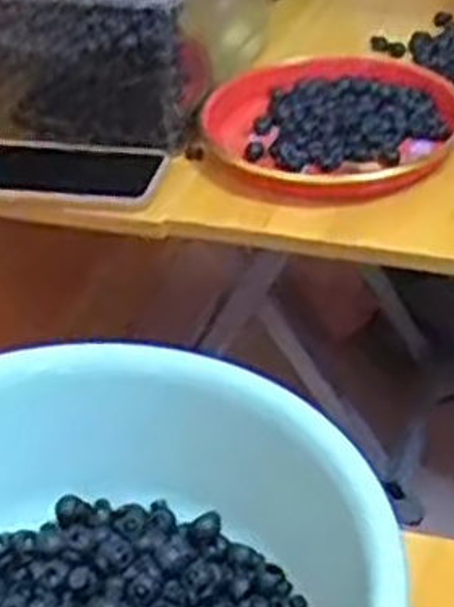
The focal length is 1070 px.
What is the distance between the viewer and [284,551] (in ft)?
1.770

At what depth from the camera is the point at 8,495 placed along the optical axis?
1.869 feet

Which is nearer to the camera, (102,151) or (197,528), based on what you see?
(197,528)

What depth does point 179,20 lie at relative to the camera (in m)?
0.829

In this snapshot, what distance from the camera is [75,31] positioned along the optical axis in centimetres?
86.9

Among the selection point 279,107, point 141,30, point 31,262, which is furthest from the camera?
point 31,262

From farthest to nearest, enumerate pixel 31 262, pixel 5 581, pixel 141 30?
pixel 31 262 → pixel 141 30 → pixel 5 581

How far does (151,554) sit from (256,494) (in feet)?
0.200

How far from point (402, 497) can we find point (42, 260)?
0.460m

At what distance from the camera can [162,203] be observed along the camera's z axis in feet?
2.800

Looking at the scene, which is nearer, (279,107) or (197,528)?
(197,528)

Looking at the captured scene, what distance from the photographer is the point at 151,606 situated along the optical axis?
49.7 cm

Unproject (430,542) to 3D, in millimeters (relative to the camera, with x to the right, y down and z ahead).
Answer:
(107, 126, 552)

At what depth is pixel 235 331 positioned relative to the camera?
109.7 cm

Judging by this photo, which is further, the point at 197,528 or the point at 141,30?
the point at 141,30

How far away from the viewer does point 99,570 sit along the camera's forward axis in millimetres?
525

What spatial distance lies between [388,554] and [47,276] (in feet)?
2.392

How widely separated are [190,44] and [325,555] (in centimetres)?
47.8

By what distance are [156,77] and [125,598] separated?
1.578 ft

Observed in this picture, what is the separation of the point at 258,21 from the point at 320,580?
65.3 centimetres

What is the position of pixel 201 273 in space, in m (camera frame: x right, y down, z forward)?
(-0.025, -0.030, 1.074)

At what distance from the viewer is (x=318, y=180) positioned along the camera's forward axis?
836mm

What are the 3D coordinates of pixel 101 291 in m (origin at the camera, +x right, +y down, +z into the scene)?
(-0.129, -0.012, 1.113)
